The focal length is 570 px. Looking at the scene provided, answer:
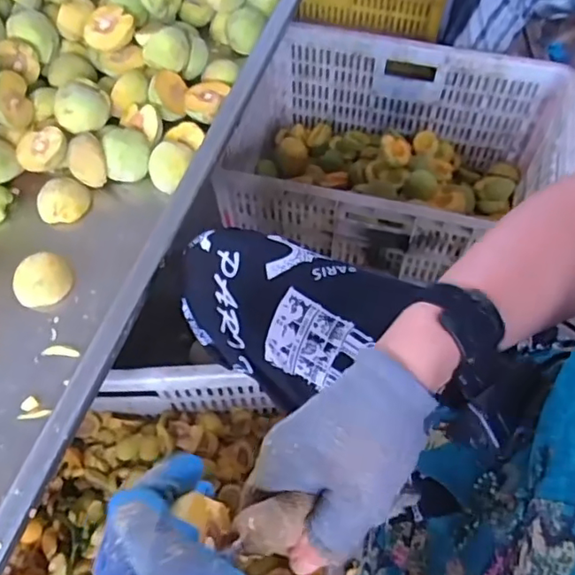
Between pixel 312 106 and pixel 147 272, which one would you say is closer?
pixel 147 272

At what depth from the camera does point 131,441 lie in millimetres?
721

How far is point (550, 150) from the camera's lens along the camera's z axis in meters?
0.903

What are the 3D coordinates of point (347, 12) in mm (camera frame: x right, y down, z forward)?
(121, -557, 1155)

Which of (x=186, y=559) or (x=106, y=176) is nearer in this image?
(x=186, y=559)

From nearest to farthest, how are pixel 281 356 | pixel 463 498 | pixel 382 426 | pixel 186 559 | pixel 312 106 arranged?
pixel 186 559, pixel 382 426, pixel 463 498, pixel 281 356, pixel 312 106

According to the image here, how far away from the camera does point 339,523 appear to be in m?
0.277

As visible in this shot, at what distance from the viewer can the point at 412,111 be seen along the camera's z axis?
41.45 inches

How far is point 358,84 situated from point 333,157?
0.143 metres

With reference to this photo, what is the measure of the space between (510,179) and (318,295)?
71.0cm

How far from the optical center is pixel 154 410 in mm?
741

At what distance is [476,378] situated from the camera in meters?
0.325

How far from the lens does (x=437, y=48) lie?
927 mm

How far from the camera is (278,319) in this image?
490 mm

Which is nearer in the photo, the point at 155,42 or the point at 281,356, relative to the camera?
the point at 281,356

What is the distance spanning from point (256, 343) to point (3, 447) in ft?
0.794

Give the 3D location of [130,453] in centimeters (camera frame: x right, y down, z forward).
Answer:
(-19.9, 21.1, 71.7)

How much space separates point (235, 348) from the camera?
51.4cm

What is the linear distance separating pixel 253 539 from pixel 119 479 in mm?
484

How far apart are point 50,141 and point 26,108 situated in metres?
0.075

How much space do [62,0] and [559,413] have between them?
73.7 cm

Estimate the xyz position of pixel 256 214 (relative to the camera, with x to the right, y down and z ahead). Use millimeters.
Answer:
(-50, -116, 904)

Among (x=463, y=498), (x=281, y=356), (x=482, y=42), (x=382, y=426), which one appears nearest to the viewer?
(x=382, y=426)
